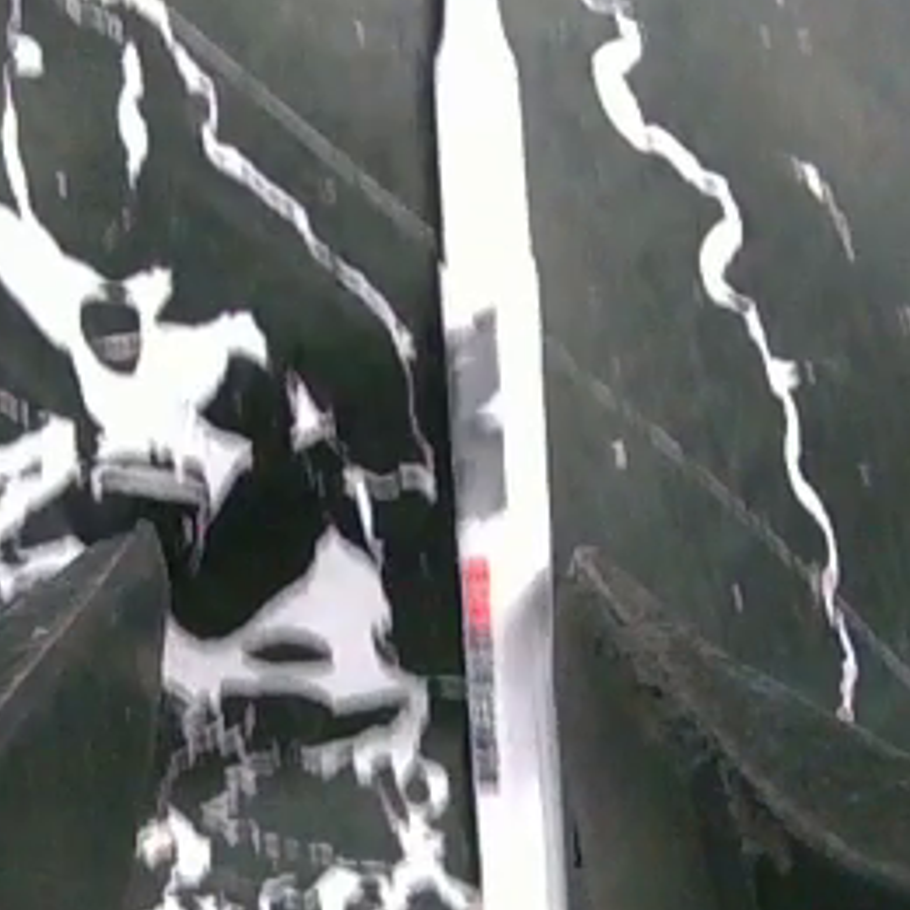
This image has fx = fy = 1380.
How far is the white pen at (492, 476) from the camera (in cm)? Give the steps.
True size ≈ 1.0 cm
Endpoints: (457, 478), (547, 473)
Size in the image = √((547 − 457)² + (478 − 473)²) = 90 px
Distance = focal length × true size / size in the image = 1380 × 1.0 / 90 = 15.3 cm
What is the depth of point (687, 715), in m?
0.095
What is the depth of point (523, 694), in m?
0.157
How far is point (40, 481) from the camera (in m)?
0.146
